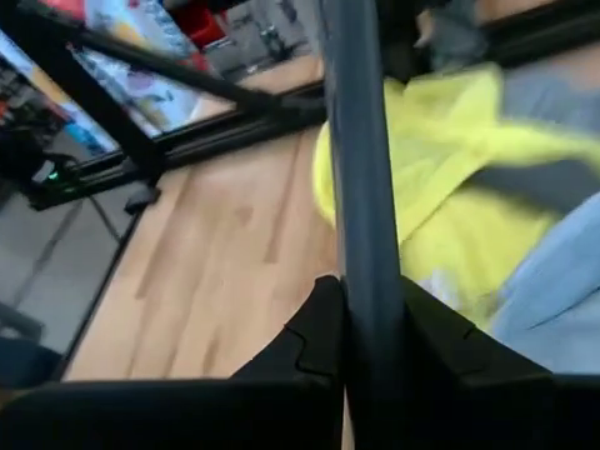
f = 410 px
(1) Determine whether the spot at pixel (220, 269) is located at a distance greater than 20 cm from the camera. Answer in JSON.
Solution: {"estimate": true}
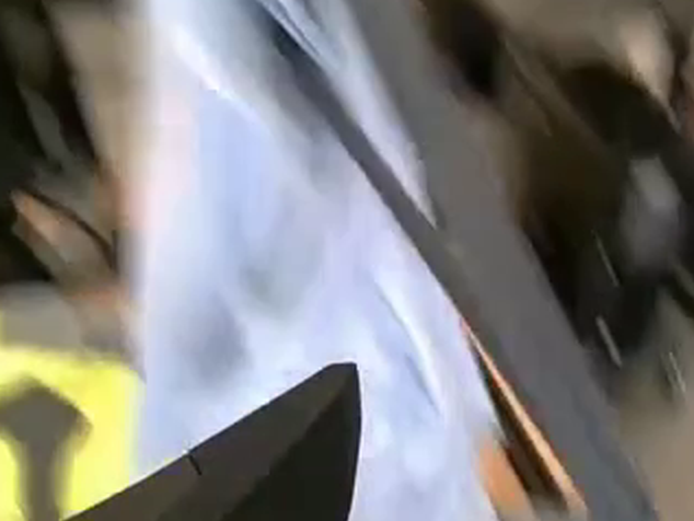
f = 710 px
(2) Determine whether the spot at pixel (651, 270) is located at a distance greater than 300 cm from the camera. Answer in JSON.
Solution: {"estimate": false}
